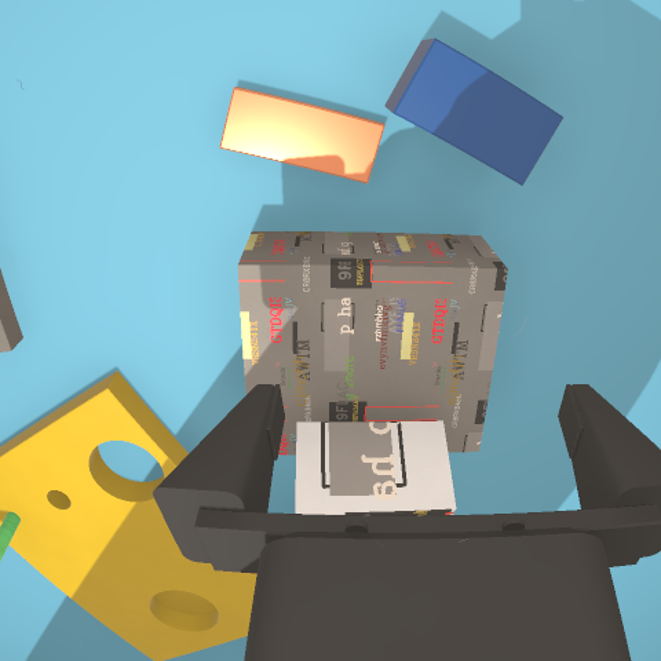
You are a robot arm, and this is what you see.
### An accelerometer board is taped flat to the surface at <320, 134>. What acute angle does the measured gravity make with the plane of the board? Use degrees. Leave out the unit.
90

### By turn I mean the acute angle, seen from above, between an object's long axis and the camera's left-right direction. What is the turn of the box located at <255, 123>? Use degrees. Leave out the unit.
14

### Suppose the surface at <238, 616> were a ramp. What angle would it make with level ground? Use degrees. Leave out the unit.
0

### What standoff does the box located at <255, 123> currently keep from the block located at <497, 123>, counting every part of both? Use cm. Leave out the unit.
0.7

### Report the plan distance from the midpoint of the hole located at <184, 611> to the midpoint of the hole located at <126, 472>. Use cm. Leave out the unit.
12.6

